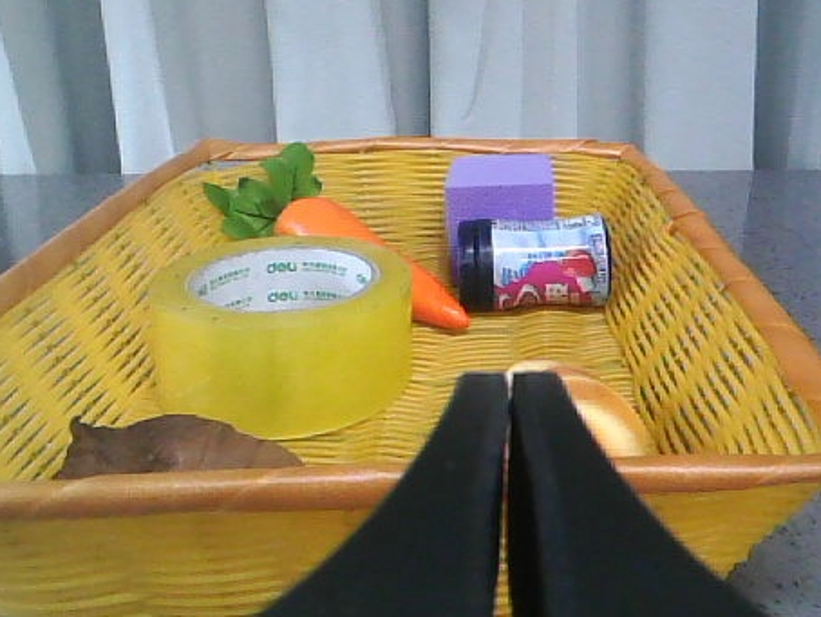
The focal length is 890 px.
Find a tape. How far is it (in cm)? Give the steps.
Pixel: (283, 341)
Edge pixels: (150, 340), (410, 334)
Span in pixels = sqrt((410 - 150)^2 + (340 - 334)^2) = 260 px
Actual span ≈ 10.4 cm
Distance from the camera = focal length * actual span / span in pixels = 890 * 10.4 / 260 = 35.6 cm
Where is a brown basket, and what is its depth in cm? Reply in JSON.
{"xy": [753, 422], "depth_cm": 28.5}
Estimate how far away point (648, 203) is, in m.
0.490
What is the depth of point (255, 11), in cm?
73.1
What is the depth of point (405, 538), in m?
0.074
